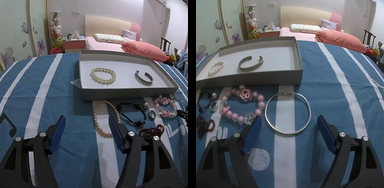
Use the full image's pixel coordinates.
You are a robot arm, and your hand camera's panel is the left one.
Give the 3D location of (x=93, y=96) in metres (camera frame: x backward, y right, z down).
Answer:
(-0.170, -0.001, 0.005)

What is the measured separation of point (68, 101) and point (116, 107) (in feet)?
0.32

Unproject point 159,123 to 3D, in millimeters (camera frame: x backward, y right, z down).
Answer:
(-152, 147, 64)

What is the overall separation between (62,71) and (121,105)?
0.626 feet

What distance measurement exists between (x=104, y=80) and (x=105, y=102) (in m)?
0.07

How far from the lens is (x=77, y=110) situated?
163 mm

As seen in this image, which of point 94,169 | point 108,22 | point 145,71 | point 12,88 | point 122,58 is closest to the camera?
point 94,169

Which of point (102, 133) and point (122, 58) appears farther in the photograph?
point (122, 58)

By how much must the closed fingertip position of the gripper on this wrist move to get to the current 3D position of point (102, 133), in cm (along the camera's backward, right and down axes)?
(-0.7, 2.6, 3.0)

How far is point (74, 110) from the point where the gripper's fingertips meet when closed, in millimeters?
41

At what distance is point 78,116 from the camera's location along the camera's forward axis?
0.15 meters

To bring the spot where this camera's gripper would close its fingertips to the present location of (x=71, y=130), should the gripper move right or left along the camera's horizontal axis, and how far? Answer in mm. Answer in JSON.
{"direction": "left", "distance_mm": 27}

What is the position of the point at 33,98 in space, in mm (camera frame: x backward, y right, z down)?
(-171, -138, 10)

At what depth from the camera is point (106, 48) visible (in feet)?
4.28

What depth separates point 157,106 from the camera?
0.17 meters

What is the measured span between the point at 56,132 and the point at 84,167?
74 millimetres

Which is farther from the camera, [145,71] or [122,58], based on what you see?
[122,58]

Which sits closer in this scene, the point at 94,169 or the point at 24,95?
the point at 94,169

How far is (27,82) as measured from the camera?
0.676 feet

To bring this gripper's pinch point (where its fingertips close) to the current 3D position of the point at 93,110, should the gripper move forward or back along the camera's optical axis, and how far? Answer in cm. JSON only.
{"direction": "forward", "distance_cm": 3.7}

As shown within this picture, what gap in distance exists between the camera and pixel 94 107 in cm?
17.1

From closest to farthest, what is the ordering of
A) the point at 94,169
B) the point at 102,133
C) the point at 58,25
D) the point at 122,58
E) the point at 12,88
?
1. the point at 94,169
2. the point at 102,133
3. the point at 12,88
4. the point at 122,58
5. the point at 58,25

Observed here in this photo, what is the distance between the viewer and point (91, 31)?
1680mm

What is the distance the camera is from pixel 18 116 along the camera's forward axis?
0.13 meters

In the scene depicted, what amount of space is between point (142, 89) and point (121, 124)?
11.7cm

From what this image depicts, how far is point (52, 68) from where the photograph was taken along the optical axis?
0.857ft
